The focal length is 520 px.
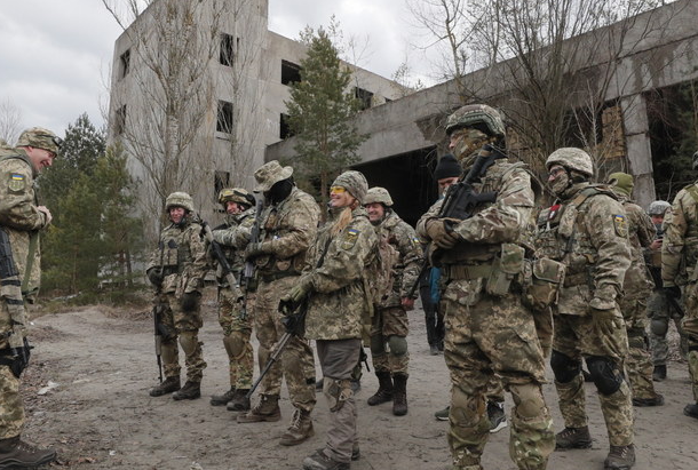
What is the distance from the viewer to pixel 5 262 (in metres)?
3.65

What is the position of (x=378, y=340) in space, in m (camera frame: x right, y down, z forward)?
(0.30, 1.05, 5.33)

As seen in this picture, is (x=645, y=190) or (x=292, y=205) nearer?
(x=292, y=205)

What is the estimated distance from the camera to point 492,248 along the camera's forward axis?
2.79 m

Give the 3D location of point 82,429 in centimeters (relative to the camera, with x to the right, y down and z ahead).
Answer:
(-229, 167, 468)

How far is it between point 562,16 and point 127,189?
1385cm

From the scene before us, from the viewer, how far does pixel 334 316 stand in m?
3.65

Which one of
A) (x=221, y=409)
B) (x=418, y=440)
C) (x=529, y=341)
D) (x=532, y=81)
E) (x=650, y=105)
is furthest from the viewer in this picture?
(x=650, y=105)

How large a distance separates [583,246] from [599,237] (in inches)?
7.9

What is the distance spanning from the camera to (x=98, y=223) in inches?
625

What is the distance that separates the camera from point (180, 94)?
15.1m

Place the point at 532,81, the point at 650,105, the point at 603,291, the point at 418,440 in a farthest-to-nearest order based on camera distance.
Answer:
the point at 650,105 → the point at 532,81 → the point at 418,440 → the point at 603,291

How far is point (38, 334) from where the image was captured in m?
10.9

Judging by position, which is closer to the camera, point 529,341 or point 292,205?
point 529,341

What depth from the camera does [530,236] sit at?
9.89 feet

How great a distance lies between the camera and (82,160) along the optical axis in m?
27.4

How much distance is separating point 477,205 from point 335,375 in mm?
1537

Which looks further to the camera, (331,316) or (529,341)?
(331,316)

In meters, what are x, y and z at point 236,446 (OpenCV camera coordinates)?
(-0.86, 1.62, 4.13)

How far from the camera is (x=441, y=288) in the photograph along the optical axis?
307 cm

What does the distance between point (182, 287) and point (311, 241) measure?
1.89m

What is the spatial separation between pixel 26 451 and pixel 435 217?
125 inches

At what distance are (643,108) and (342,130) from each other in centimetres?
935
